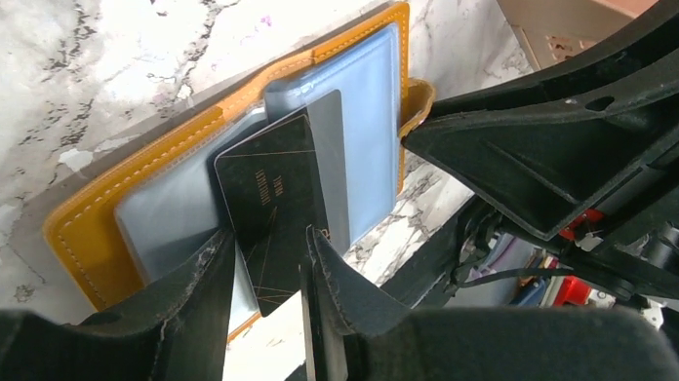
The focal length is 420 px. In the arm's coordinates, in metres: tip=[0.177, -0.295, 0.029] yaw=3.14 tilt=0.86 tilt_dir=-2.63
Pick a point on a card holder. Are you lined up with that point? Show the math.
Card holder: pixel (80, 228)
Going straight down, the gripper lands at: (262, 233)
Gap right in the picture ≈ -0.055 m
Gap up in the picture ≈ 0.025 m
Picture right, in the arm's axes = (cos(yaw), sin(yaw)) = (cos(3.14), sin(3.14)) = (-1.000, 0.002)
Picture up, in the arm's axes = (-sin(yaw), cos(yaw)) = (-0.002, -1.000)
Move = gap right × picture right + gap up × picture up = -0.055 × (-1.000, 0.002) + 0.025 × (-0.002, -1.000) = (0.055, -0.025) m
Target = tip + move = (0.177, -0.295) + (0.055, -0.025) = (0.232, -0.320) m
Distance to move = √(0.055² + (-0.025)²) = 0.060 m
Lined up (within 0.02 m)? 0.060 ≥ 0.02, so no
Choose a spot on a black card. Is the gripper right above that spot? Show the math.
Black card: pixel (266, 169)
Going straight down, the gripper lands at: (262, 233)
Gap right in the picture ≈ 0.003 m
Gap up in the picture ≈ 0.025 m
Picture right, in the arm's axes = (cos(yaw), sin(yaw)) = (cos(3.14), sin(3.14)) = (-1.000, 0.002)
Picture up, in the arm's axes = (-sin(yaw), cos(yaw)) = (-0.002, -1.000)
Move = gap right × picture right + gap up × picture up = 0.003 × (-1.000, 0.002) + 0.025 × (-0.002, -1.000) = (-0.003, -0.025) m
Target = tip + move = (0.177, -0.295) + (-0.003, -0.025) = (0.174, -0.320) m
Distance to move = √((-0.003)² + (-0.025)²) = 0.025 m
Lined up (within 0.02 m)? 0.025 ≥ 0.02, so no
